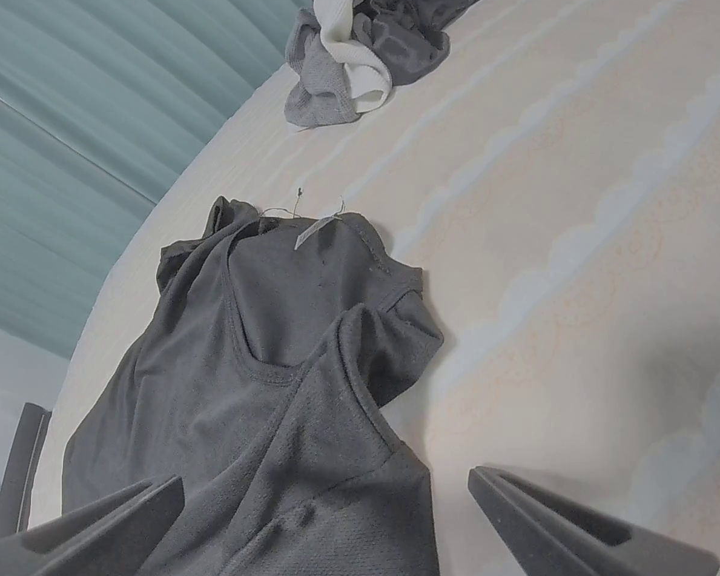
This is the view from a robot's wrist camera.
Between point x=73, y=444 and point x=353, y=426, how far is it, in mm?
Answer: around 546mm
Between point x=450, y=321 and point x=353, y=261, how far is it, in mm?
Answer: around 62mm
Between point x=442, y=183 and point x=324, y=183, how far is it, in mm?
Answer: around 118mm
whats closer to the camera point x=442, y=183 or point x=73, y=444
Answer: point x=442, y=183
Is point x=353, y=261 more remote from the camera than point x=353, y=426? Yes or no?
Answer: yes
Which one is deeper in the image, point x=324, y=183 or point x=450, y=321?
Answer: point x=324, y=183
